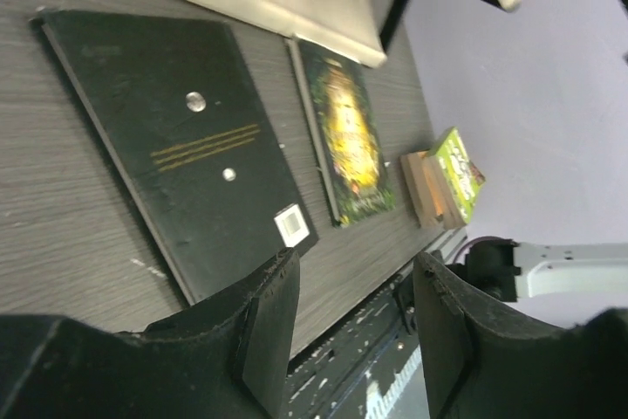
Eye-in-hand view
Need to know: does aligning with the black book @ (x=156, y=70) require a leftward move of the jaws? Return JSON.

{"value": true}

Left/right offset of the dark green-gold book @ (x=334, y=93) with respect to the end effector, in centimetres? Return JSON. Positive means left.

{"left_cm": 2.9}

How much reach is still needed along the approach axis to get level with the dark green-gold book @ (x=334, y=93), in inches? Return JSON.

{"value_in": 12.8}

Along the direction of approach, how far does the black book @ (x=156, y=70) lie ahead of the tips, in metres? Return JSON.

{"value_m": 0.158}

